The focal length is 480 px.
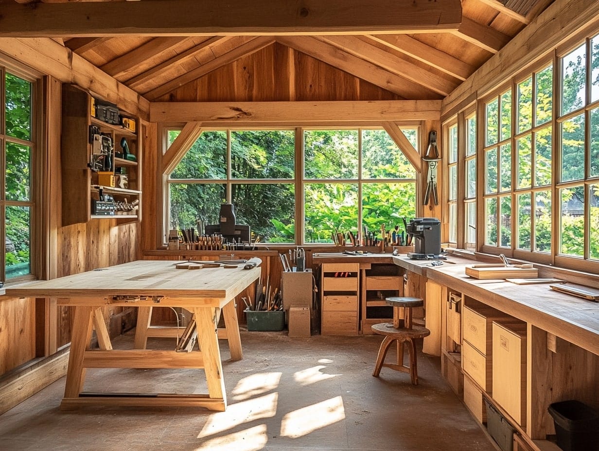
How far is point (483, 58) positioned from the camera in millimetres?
4852

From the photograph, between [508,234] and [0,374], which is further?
[508,234]

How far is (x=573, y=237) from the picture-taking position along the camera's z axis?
10.4 feet

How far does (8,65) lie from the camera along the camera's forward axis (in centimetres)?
381

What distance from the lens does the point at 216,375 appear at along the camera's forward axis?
11.3 feet

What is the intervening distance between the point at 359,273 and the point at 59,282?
3465mm

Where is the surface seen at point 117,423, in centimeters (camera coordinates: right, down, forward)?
(-123, 134, 325)

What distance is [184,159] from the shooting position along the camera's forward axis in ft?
21.8

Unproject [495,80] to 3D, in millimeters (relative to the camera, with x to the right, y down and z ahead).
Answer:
(1787, -1321, 4387)

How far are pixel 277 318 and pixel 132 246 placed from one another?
209 cm

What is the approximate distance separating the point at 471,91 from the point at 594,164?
2423mm

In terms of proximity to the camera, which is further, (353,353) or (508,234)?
(353,353)

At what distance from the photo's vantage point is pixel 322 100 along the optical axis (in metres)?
6.46

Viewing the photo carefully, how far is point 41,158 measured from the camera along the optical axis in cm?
423

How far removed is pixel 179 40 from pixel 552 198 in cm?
423

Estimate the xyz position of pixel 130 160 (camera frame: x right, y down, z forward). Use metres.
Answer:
(-2.09, -0.80, 5.92)

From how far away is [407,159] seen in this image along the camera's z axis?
6457 millimetres

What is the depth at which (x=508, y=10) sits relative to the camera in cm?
369

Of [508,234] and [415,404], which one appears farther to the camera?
[508,234]

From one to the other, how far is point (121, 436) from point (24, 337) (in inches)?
59.0

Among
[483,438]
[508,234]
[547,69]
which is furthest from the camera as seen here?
[508,234]

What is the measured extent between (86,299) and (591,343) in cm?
289

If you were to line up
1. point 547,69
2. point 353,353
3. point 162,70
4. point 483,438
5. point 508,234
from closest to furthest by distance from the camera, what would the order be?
1. point 483,438
2. point 547,69
3. point 508,234
4. point 353,353
5. point 162,70
